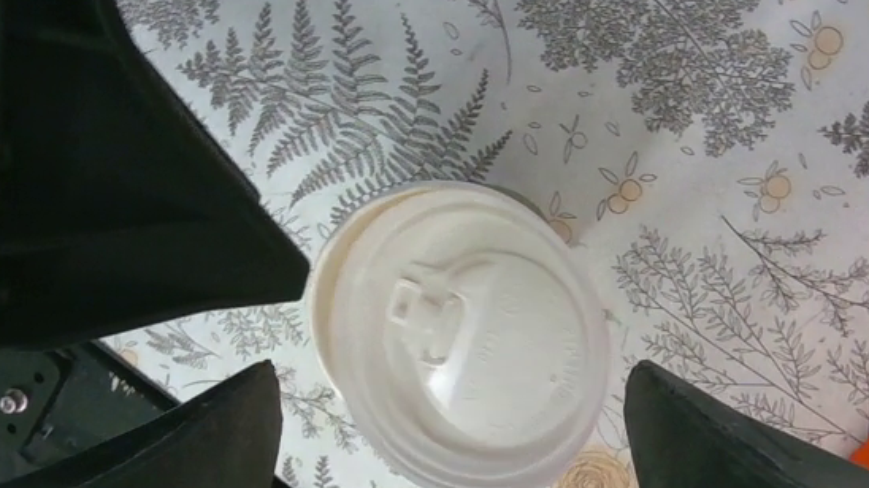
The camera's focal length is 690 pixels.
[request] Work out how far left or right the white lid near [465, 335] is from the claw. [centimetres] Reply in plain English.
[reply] It comes to 0.4cm right.
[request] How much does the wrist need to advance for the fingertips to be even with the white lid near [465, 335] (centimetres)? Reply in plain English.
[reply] 3.9cm along the approach axis.
